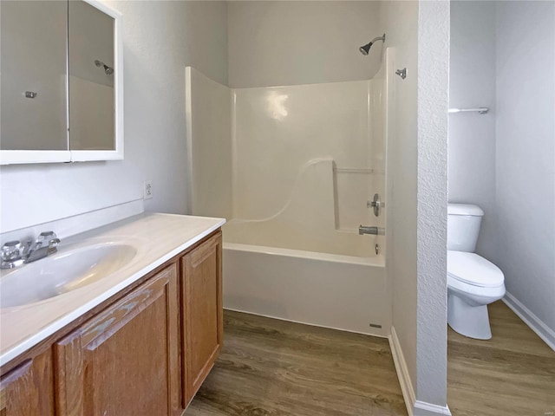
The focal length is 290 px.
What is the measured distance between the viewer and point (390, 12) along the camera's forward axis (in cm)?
188

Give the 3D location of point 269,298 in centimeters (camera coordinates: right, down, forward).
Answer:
(-6, 65, 205)

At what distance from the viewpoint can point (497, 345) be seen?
1.75 metres

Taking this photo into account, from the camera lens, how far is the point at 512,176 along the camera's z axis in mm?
2105

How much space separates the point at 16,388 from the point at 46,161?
80cm

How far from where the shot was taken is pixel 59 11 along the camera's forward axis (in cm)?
110

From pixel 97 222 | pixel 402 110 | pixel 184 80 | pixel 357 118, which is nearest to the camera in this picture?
pixel 97 222

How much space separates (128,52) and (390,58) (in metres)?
1.50

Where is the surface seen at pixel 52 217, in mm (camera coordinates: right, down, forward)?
(-856, 35, 1094)

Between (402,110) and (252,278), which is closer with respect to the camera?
(402,110)

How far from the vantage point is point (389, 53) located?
5.83 ft

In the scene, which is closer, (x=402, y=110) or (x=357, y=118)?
(x=402, y=110)

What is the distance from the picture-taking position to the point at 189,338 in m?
1.12

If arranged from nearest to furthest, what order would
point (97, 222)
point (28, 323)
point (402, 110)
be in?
point (28, 323), point (97, 222), point (402, 110)

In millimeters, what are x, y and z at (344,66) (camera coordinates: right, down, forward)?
(600, -1266, 2566)

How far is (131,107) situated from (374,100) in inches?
72.8

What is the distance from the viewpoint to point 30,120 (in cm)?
100

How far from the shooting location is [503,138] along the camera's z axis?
2.20m

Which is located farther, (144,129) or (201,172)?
(201,172)

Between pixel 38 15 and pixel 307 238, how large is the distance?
2212mm

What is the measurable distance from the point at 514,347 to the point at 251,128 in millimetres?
2592

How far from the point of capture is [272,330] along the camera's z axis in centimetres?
191

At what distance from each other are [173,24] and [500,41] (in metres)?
2.40
